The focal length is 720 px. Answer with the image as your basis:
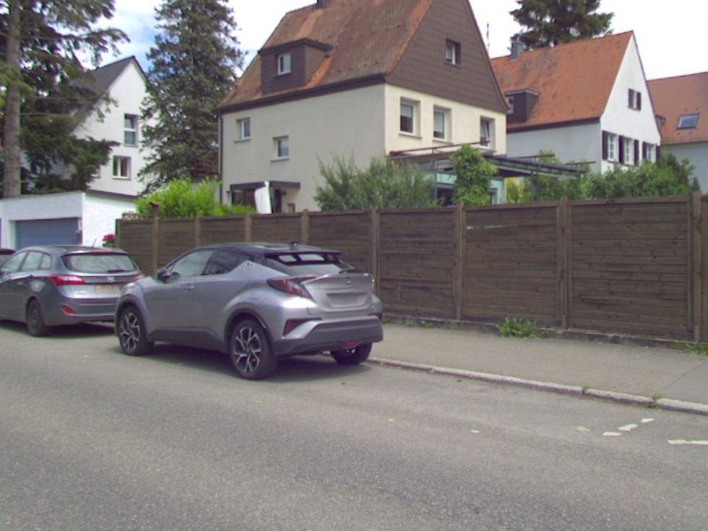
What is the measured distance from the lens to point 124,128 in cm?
4251

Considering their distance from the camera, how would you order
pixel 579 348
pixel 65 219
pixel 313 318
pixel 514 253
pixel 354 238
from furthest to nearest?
pixel 65 219, pixel 354 238, pixel 514 253, pixel 579 348, pixel 313 318

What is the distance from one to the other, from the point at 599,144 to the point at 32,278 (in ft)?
89.9

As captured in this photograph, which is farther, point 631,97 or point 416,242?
point 631,97

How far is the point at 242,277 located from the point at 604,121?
2898 centimetres

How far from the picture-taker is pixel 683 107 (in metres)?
45.5

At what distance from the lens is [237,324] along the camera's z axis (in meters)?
8.57

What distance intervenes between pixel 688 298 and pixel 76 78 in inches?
1372

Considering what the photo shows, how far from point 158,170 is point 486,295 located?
1084 inches

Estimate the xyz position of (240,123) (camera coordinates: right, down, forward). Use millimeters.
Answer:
(-4649, -5667, 29626)

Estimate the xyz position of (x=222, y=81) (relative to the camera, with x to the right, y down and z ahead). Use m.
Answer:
(-6.42, -8.81, 35.41)

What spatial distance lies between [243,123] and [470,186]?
11845 millimetres

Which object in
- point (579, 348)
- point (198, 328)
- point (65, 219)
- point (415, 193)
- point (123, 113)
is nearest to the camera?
point (198, 328)

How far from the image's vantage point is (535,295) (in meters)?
10.5

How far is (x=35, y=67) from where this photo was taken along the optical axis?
126ft

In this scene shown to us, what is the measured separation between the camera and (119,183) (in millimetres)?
42401

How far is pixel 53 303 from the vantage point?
11822 millimetres

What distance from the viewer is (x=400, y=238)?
1241cm

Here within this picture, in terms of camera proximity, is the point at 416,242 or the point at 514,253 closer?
the point at 514,253

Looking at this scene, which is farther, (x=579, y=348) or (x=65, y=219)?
(x=65, y=219)

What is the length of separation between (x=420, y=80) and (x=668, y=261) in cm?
1716

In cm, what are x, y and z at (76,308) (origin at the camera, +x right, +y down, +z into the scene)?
(-440, 65, 1179)

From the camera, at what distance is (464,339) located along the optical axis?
10.8 m
